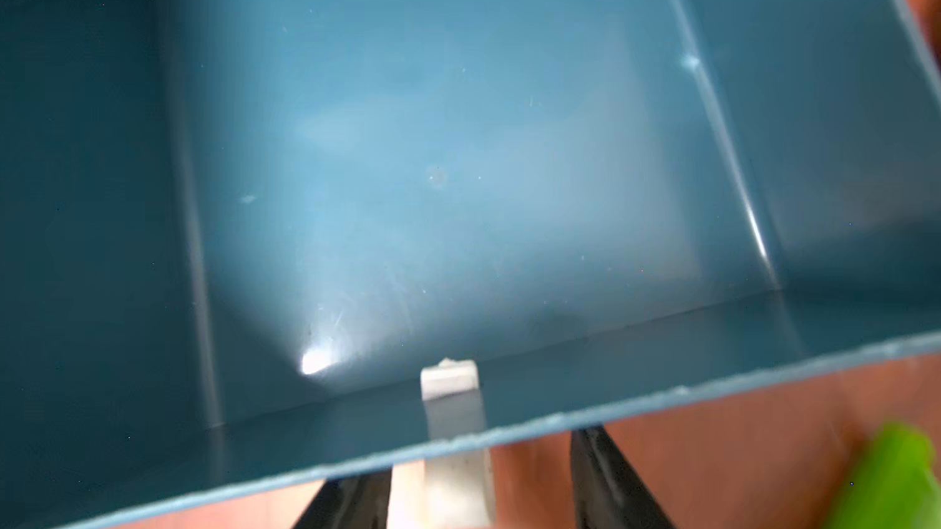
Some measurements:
### Along the hand's up/down axis, how far is the drawer @ (67, 168) from the gripper's pointing line?
Up: 1.9 inches.

### Would a move to the left bring the gripper in line with the drawer @ (67, 168)?
Yep.

### At what distance from the camera does the drawer @ (67, 168) appear?
4.4 inches.

